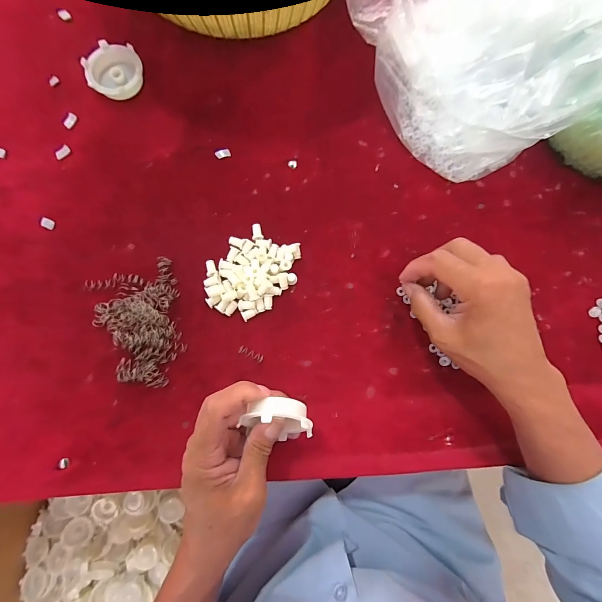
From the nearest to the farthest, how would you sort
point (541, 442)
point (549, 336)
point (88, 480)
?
point (541, 442) → point (88, 480) → point (549, 336)

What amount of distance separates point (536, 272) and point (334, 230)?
220mm

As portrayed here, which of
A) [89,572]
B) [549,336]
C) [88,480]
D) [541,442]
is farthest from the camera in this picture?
[89,572]

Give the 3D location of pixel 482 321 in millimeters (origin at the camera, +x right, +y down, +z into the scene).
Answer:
(134, 15, 224)

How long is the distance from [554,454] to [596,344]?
0.528 feet

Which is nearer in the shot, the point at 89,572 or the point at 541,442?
the point at 541,442

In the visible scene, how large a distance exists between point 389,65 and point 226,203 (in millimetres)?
214

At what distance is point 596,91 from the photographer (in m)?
0.230

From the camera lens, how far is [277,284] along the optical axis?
1.007 ft

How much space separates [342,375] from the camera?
11.98 inches

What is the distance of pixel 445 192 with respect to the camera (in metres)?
0.335

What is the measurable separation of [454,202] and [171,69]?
346 mm

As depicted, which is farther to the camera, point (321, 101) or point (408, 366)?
point (321, 101)

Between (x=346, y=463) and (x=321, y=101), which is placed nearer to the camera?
(x=346, y=463)

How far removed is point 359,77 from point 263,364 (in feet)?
1.090

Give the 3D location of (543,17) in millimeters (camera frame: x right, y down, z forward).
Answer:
(196, -229, 244)

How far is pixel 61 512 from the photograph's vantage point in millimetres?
695

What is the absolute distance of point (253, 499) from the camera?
0.745 ft

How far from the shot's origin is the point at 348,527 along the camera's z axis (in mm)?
337

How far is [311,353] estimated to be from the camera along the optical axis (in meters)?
0.307

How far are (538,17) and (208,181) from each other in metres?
0.321

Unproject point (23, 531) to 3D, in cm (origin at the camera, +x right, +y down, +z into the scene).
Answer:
(-60.7, 50.5, 66.2)

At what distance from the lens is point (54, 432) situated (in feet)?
0.938
